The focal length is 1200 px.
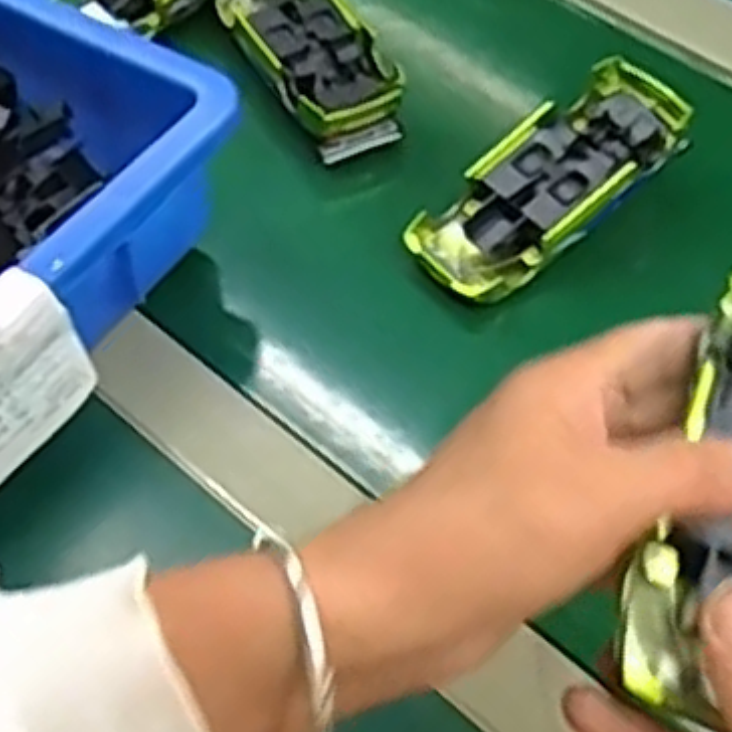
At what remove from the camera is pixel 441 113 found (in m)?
0.64

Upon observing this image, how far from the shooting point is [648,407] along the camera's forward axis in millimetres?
357

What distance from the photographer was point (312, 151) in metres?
0.59

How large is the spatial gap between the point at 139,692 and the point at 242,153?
357 millimetres

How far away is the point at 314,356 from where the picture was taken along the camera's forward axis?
647 millimetres

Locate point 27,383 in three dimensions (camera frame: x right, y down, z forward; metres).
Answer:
(-0.125, 0.006, 0.440)

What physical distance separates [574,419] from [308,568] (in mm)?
82

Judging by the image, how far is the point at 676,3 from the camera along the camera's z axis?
0.66 m

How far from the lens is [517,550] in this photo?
0.965 ft

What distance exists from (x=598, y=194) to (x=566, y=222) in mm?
20

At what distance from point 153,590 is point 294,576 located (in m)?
0.04

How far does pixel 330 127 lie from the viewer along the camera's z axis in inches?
22.51

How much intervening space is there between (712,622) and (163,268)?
30.5 centimetres

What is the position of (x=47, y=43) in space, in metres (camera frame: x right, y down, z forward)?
(-0.142, -0.143, 0.540)

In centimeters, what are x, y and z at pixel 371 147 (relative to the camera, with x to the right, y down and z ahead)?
(0.2, -10.6, 59.5)

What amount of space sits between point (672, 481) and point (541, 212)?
0.24 m

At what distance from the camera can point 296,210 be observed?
605 mm

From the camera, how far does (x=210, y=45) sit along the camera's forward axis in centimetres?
64.1
